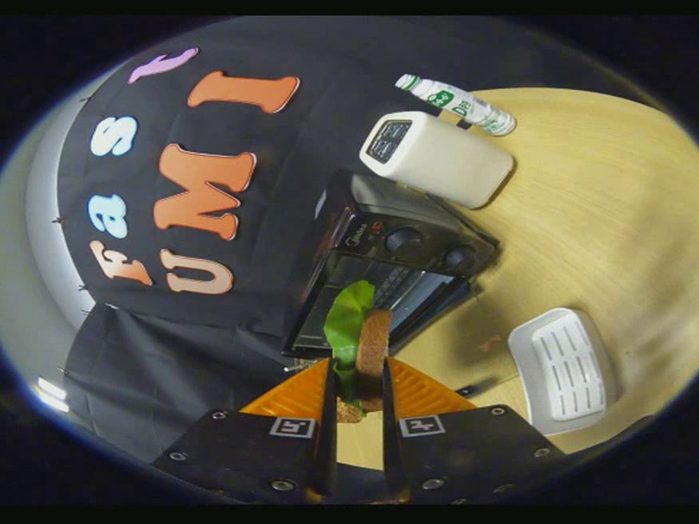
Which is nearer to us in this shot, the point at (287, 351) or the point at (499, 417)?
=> the point at (499, 417)
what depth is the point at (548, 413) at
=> about 14.8 cm
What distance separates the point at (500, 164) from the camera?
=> about 27.1 cm
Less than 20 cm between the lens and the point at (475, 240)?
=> no
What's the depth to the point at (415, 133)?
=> about 25.2 cm
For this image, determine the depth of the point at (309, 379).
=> about 11.2 cm
